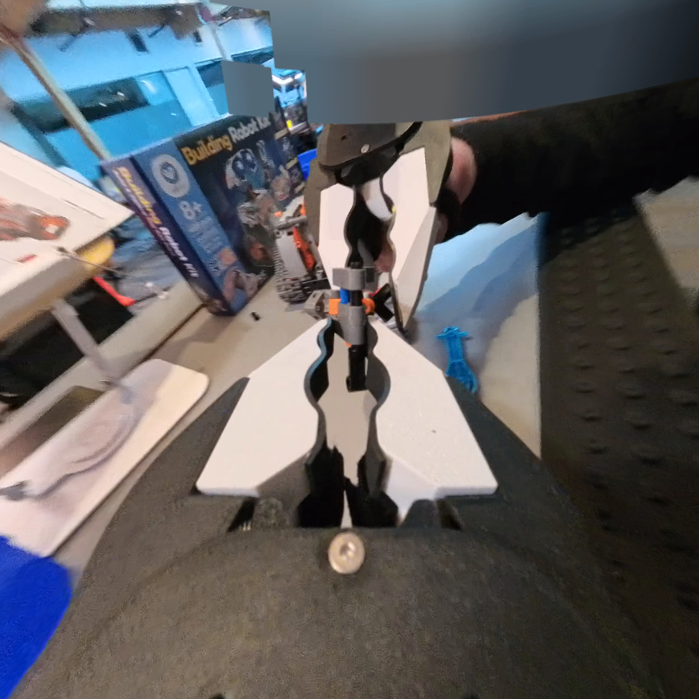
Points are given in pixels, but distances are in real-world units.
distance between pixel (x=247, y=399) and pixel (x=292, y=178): 23.0 inches
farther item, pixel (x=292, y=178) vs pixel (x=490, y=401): pixel (x=292, y=178)
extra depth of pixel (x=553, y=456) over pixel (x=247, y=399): 3.8 inches
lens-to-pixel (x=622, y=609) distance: 5.0 inches
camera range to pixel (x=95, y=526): 10.3 inches
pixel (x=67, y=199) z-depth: 13.0 inches
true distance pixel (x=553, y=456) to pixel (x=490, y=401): 2.4 inches
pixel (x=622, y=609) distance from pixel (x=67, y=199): 22.0 inches
